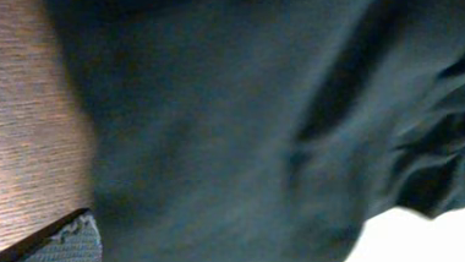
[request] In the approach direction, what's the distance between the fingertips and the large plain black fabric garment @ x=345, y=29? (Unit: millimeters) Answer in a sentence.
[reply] Moving straight along its axis, the tool tip reaches the level of the large plain black fabric garment @ x=345, y=29 after 104 millimetres.
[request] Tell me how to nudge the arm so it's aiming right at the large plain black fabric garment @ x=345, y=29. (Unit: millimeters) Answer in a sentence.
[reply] Along its own axes, the gripper should go toward the large plain black fabric garment @ x=345, y=29 by 25 millimetres right and 16 millimetres up.
